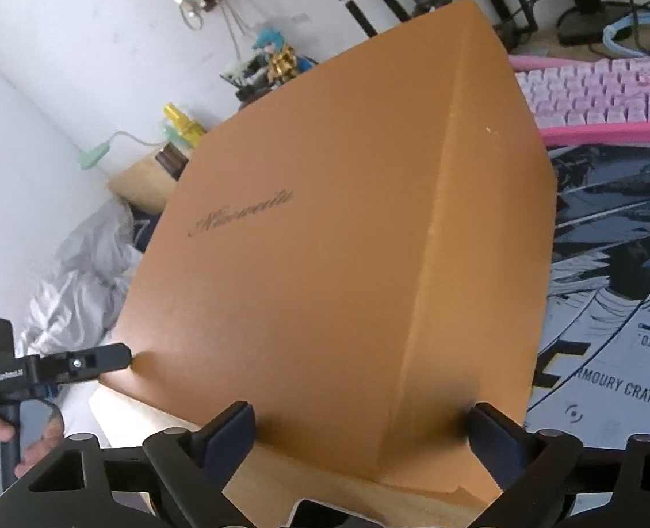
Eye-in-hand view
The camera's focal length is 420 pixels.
At what distance from the camera does point (242, 382) appear in m? Roughly is fine. Number only. Answer: 0.16
Camera-to-point (182, 109) range in m? Roughly is fine. Number only. Answer: 1.27
Which one is closer to the lens, point (649, 344) or point (52, 286), in this image? Answer: point (649, 344)
What is the distance between point (600, 367) and point (52, 286), measured point to point in m? Roughly is fine. Number only. Answer: 2.33
What's the distance to point (620, 150) from the camera position in m? Roughly is fine. Number only. Answer: 0.28
Point (600, 367) closer than point (240, 54)? Answer: yes
